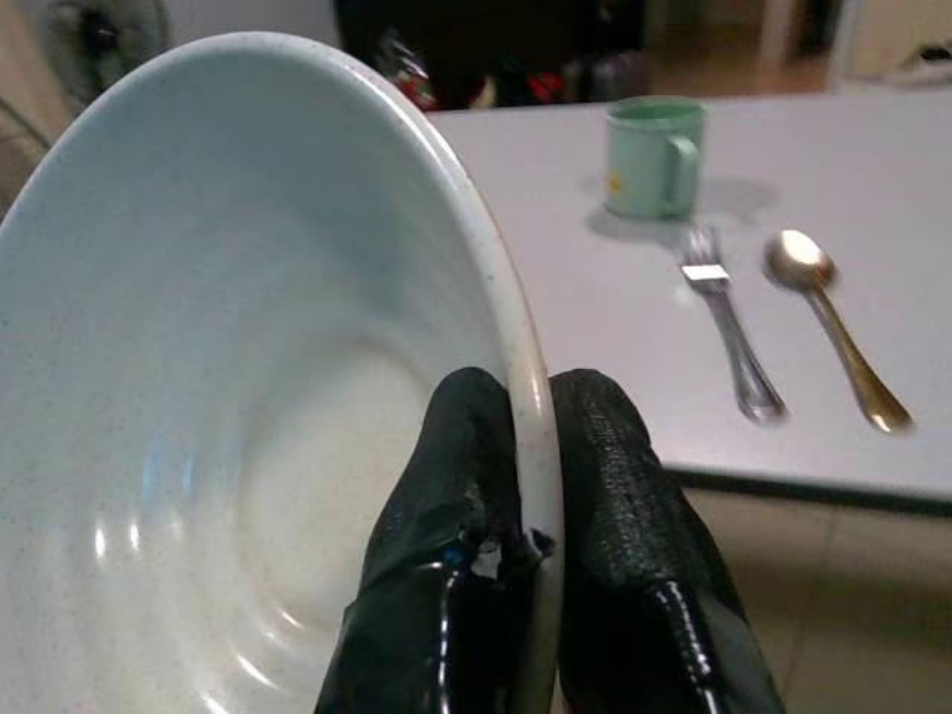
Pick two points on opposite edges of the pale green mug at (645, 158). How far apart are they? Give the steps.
Real span ~ 7.7 cm
Edges: (607, 156), (702, 161)
Apparent span = sqrt((702 - 607)**2 + (161 - 156)**2) = 95 px
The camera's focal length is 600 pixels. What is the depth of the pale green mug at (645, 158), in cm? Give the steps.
Distance = focal length * real span / apparent span = 600 * 7.7 / 95 = 48.6 cm
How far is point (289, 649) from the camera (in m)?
0.136
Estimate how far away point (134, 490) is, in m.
0.152
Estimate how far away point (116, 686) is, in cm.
14.4
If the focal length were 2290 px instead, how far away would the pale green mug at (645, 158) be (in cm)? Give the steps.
Distance = focal length * real span / apparent span = 2290 * 7.7 / 95 = 185.6 cm
